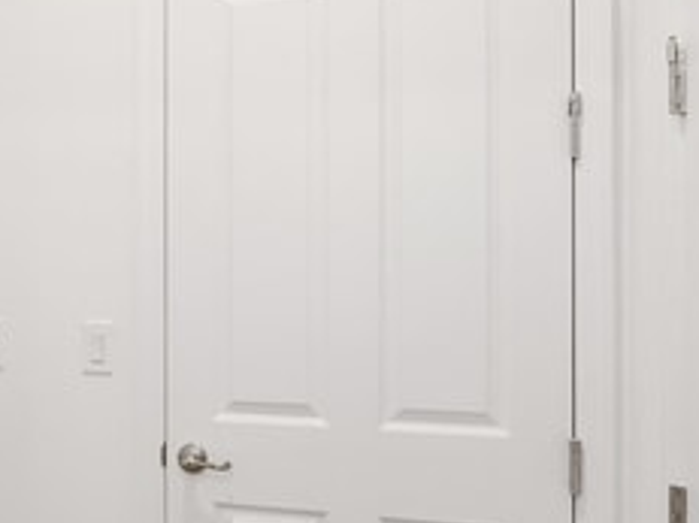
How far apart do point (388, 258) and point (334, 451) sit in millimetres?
410

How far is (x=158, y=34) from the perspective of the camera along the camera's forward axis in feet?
5.88

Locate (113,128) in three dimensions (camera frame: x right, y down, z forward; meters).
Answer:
(-0.54, -0.30, 1.81)

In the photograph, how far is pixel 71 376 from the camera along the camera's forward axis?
5.87 feet

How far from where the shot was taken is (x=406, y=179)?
1.72m

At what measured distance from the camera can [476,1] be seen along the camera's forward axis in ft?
5.64

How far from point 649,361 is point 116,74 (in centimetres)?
121

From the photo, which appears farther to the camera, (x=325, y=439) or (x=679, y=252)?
(x=325, y=439)

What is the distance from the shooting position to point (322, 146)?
5.72 feet

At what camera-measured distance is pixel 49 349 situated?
180cm

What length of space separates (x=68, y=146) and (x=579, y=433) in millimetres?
1231

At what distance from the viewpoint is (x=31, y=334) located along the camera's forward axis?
181 centimetres

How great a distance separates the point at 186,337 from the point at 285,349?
0.73 ft

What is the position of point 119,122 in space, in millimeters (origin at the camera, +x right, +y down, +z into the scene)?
(-524, -312, 1805)

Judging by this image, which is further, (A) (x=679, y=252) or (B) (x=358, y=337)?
(B) (x=358, y=337)

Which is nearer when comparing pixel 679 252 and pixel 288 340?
pixel 679 252

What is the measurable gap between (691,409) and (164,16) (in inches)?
50.1

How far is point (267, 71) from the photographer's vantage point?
1767 millimetres

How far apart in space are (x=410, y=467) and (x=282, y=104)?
0.79m

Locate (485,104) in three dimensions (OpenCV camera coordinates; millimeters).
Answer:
(244, -301, 1709)

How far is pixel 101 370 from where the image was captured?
178 centimetres
